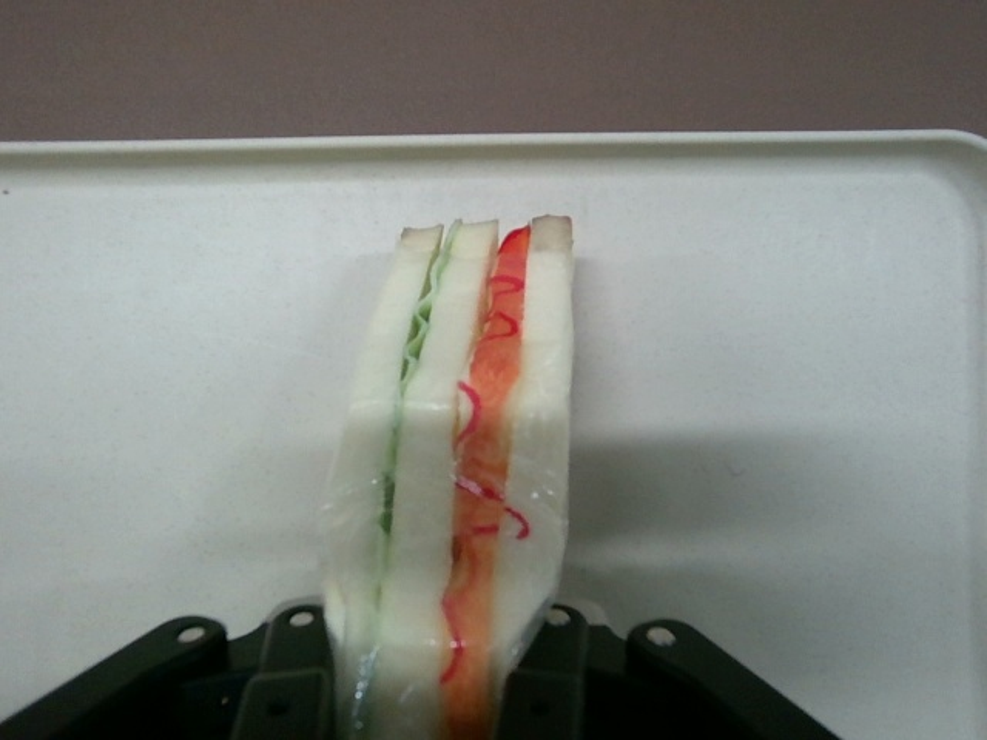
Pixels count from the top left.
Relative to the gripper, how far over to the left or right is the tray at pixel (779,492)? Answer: The TCP must translate sideways to align with the tray at pixel (779,492), by 10.5 cm to the right.
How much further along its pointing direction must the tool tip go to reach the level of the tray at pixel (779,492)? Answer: Ignoring sideways offset, the tray at pixel (779,492) is ahead of the fingertips along the approach axis by 3.4 cm.
